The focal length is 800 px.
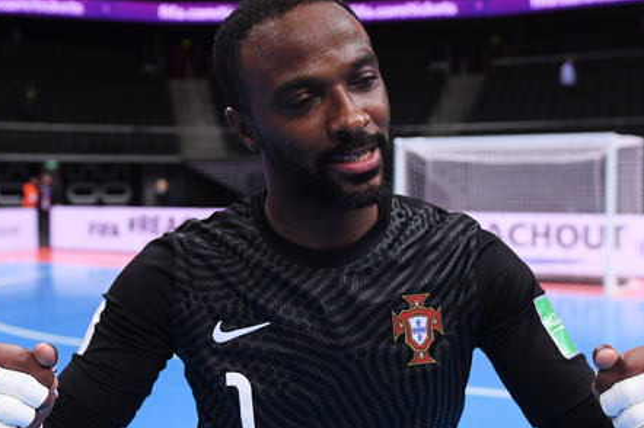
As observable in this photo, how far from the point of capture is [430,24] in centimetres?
3005

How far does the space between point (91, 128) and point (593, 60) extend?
46.6ft

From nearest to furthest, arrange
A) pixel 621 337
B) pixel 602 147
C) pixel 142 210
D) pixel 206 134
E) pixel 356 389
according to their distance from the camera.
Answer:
pixel 356 389 → pixel 621 337 → pixel 602 147 → pixel 142 210 → pixel 206 134

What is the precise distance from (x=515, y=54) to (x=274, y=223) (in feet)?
91.4

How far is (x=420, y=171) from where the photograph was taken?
14038mm

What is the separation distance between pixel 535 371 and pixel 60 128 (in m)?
21.6

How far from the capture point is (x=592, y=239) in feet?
40.6

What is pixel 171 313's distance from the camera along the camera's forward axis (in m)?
1.58

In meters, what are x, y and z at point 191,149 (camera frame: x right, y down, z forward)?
(-3.98, -1.96, 24.54)

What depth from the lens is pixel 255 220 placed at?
5.44ft

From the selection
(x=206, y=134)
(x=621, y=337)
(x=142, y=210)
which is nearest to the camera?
(x=621, y=337)

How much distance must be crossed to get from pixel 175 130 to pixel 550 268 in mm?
12028

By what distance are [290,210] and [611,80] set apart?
22.7m

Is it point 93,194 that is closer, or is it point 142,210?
point 142,210

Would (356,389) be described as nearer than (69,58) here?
Yes

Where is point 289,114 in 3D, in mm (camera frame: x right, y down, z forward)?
(-62, -187, 1521)

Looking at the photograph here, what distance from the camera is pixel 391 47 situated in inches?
1178

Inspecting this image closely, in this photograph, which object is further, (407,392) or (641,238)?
(641,238)

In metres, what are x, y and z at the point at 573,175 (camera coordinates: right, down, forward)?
(4.19, -0.63, 13.49)

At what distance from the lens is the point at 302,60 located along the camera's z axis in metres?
1.51

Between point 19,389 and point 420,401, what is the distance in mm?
711

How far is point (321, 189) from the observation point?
1.50 m

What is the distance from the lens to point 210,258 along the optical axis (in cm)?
161
